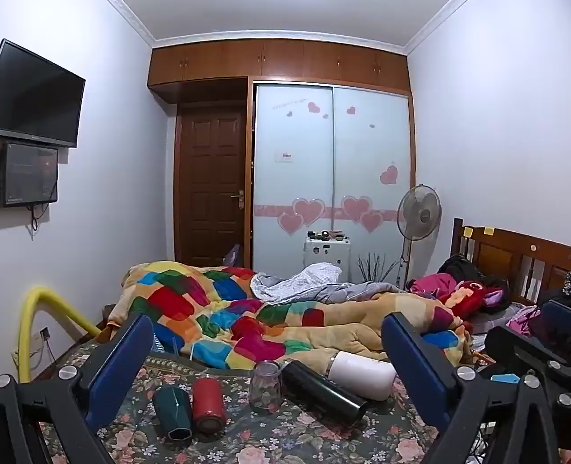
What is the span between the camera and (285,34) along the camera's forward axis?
2129 millimetres

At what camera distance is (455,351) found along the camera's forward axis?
0.738 m

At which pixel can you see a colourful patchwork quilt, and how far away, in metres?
[248,311], 1.050 metres

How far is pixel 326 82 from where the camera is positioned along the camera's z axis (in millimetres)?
2239

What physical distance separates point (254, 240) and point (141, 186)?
121.2 centimetres

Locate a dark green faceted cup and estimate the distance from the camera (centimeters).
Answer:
(174, 412), 36.7 centimeters

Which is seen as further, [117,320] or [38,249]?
[38,249]

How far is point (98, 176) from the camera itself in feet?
5.232

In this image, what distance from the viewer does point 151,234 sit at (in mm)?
2618

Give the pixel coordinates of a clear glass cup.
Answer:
(267,386)

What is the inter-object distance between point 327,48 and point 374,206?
1.590m

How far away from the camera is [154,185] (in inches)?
104.55

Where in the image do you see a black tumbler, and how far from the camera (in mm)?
(322, 391), 449 mm

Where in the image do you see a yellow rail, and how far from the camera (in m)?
[39, 296], 0.938 m

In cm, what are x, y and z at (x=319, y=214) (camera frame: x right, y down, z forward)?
(30.4, -15.5, 242.9)

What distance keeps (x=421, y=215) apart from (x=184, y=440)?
6.626 ft

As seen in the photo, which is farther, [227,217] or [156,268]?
[227,217]

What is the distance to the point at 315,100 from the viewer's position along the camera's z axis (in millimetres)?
2298

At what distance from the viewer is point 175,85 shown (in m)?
2.281

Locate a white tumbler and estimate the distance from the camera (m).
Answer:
(363, 375), 0.474 m

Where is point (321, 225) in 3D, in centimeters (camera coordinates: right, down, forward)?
(32.1, -5.6, 244.0)

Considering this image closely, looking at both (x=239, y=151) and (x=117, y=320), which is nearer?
(x=117, y=320)

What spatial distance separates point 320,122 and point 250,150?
689 millimetres
